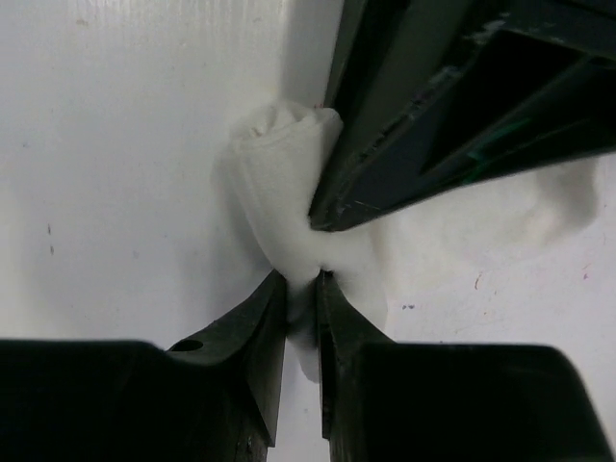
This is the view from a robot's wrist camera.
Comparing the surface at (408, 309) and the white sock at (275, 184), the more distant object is the surface at (408, 309).
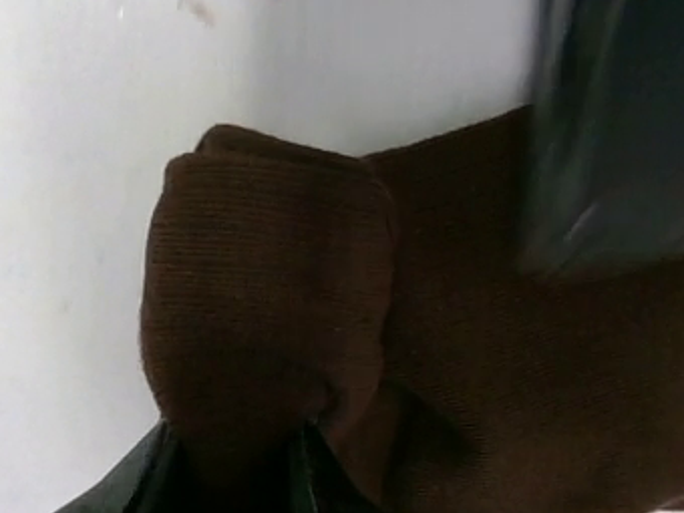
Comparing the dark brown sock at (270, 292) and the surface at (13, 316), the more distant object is the surface at (13, 316).
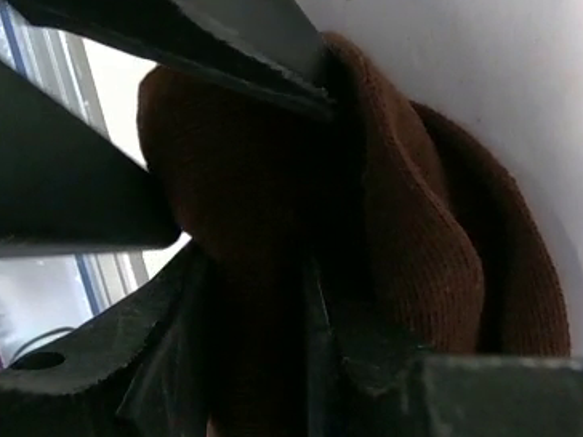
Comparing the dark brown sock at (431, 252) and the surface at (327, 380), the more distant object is the dark brown sock at (431, 252).
